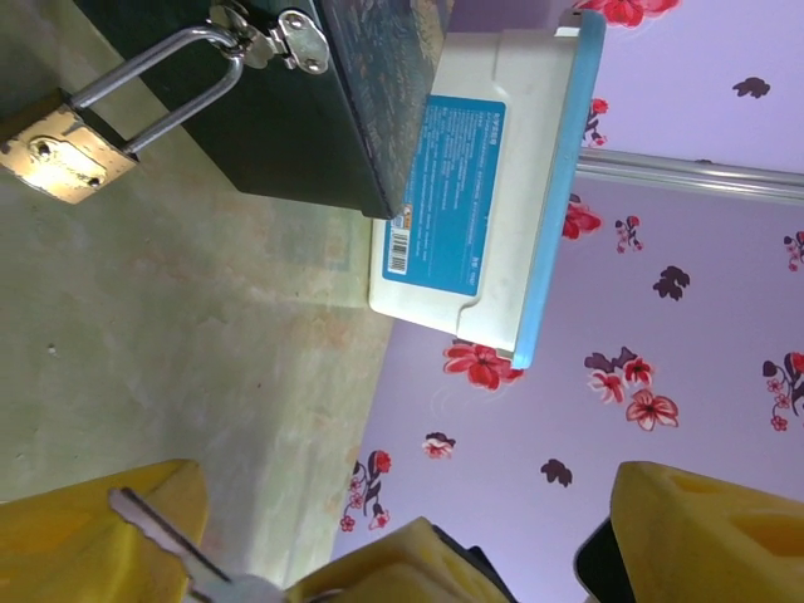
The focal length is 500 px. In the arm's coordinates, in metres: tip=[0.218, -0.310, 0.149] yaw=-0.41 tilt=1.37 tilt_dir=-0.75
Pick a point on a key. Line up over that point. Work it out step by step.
Key: at (163, 538)
Where the gripper would land: left of the picture
Offset right in the picture ≈ -0.026 m, after correcting for the viewing angle (in raw pixels, the point is right of the landing spot)
Offset up in the picture ≈ 0.006 m
Picture right, in the arm's axes = (cos(yaw), sin(yaw)) = (cos(-0.41), sin(-0.41)) = (0.917, -0.399)
Picture up, in the arm's axes = (-sin(yaw), cos(yaw)) = (0.399, 0.917)
Move = offset right × picture right + offset up × picture up = -0.026 × (0.917, -0.399) + 0.006 × (0.399, 0.917) = (-0.021, 0.016) m
New position = tip + move = (0.218, -0.310) + (-0.021, 0.016) = (0.197, -0.294) m
Length of the move = √((-0.021)² + 0.016²) = 0.026 m
Lined up to begin with (within 0.02 m)? 0.026 ≥ 0.02, so no
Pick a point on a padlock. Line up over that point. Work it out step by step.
Padlock: at (53, 153)
Where the gripper would land: left of the picture
Offset right in the picture ≈ 0.056 m
Offset up in the picture ≈ 0.018 m
Picture right, in the arm's axes = (cos(yaw), sin(yaw)) = (cos(-0.41), sin(-0.41)) = (0.917, -0.399)
Picture up, in the arm's axes = (-sin(yaw), cos(yaw)) = (0.399, 0.917)
Move = offset right × picture right + offset up × picture up = 0.056 × (0.917, -0.399) + 0.018 × (0.399, 0.917) = (0.059, -0.006) m
New position = tip + move = (0.218, -0.310) + (0.059, -0.006) = (0.277, -0.316) m
Length of the move = √(0.059² + (-0.006)²) = 0.059 m
Lined up to begin with (within 0.02 m)? 0.059 ≥ 0.02, so no
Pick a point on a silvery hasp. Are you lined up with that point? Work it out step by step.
Silvery hasp: at (270, 35)
Where the gripper would land: left of the picture
Offset right in the picture ≈ 0.097 m
Offset up in the picture ≈ 0.038 m
Picture right, in the arm's axes = (cos(yaw), sin(yaw)) = (cos(-0.41), sin(-0.41)) = (0.917, -0.399)
Picture up, in the arm's axes = (-sin(yaw), cos(yaw)) = (0.399, 0.917)
Move = offset right × picture right + offset up × picture up = 0.097 × (0.917, -0.399) + 0.038 × (0.399, 0.917) = (0.104, -0.004) m
New position = tip + move = (0.218, -0.310) + (0.104, -0.004) = (0.322, -0.314) m
Length of the move = √(0.104² + (-0.004)²) = 0.104 m
Lined up (within 0.02 m)? 0.104 ≥ 0.02, so no
